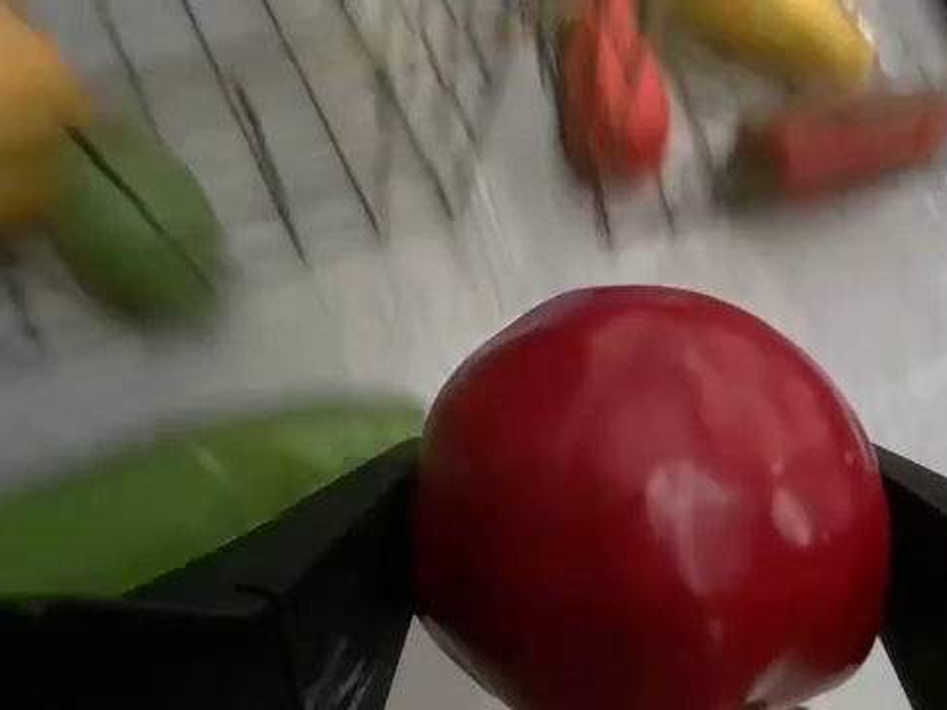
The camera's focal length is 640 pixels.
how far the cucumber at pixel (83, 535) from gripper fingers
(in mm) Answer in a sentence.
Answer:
Distance from the claw tips to the cucumber at pixel (83, 535) is estimated at 139mm.
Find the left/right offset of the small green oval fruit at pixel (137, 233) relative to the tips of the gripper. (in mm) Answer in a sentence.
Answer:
Lining my fingers up with the small green oval fruit at pixel (137, 233) takes a sideways move of 141mm left.
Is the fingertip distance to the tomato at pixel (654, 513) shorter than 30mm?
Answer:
nope
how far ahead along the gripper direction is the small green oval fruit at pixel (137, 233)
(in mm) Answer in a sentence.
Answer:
For the fingertips to be even with the small green oval fruit at pixel (137, 233), the arm must advance 97mm.
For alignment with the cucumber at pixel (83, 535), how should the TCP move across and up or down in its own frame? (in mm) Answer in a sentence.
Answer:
In the tool frame, pointing the fingers straight at the cucumber at pixel (83, 535) calls for a shift of 129mm left and 39mm down.
